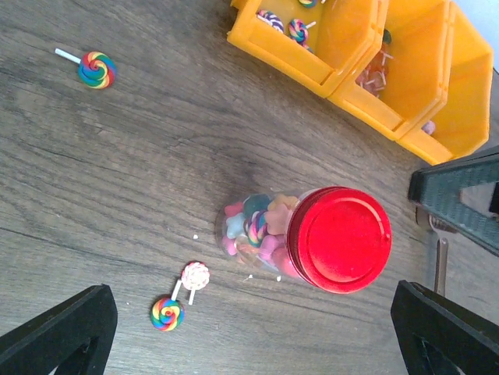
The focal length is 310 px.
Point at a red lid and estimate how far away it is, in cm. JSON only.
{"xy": [340, 232], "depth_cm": 18.3}
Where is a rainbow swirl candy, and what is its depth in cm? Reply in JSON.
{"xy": [97, 70], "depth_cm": 22.7}
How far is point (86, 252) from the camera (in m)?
0.222
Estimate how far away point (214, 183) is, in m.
0.279
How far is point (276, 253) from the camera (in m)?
0.212
